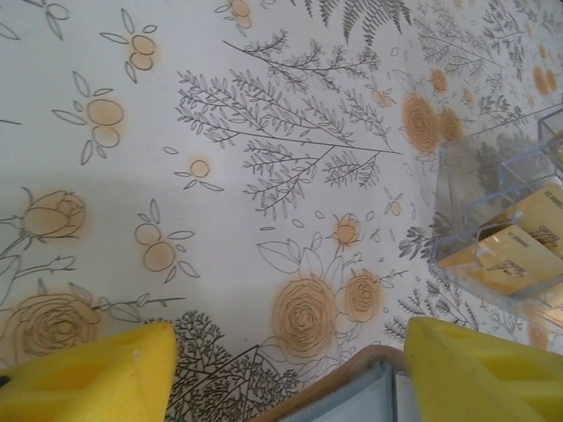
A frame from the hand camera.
Operator: Looking at this photo, what's the depth of the point at [145, 78]?
A: 2 cm
B: 15 cm
C: 4 cm
D: 8 cm
Robot: B: 15 cm
Operator: Looking at this photo, what's the depth of the point at [447, 240]?
A: 24 cm
B: 47 cm
Robot: A: 24 cm
Operator: Looking at this photo, what's the depth of the point at [516, 106]?
A: 80 cm
B: 36 cm
C: 174 cm
D: 17 cm
Robot: B: 36 cm
Operator: Looking at this photo, what's the depth of the point at [388, 40]?
A: 25 cm
B: 12 cm
Robot: A: 25 cm
Operator: Looking at this photo, what's the depth of the point at [480, 202]?
A: 13 cm
B: 22 cm
C: 38 cm
Robot: B: 22 cm
